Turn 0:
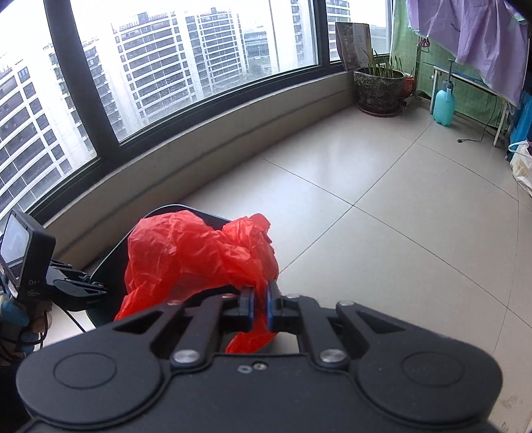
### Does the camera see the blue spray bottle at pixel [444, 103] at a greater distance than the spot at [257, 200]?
yes

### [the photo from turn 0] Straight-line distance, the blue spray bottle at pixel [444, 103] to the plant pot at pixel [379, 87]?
about 420 millimetres

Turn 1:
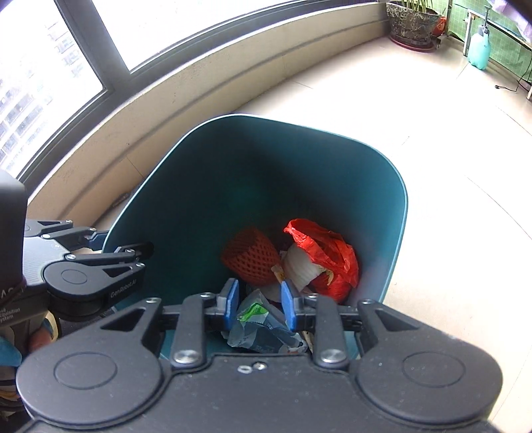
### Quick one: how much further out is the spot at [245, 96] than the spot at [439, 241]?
about 290 millimetres

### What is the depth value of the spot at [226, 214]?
about 340 millimetres

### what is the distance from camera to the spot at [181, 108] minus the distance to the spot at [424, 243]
about 172 millimetres

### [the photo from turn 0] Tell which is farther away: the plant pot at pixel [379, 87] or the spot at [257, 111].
the plant pot at pixel [379, 87]

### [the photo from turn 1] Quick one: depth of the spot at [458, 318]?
about 338 millimetres

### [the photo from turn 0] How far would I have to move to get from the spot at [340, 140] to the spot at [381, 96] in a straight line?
about 440 millimetres

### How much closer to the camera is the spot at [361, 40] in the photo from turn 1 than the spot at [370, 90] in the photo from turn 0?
243 millimetres

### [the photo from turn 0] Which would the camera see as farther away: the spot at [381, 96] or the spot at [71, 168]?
the spot at [381, 96]

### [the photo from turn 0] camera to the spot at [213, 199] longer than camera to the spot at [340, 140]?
no

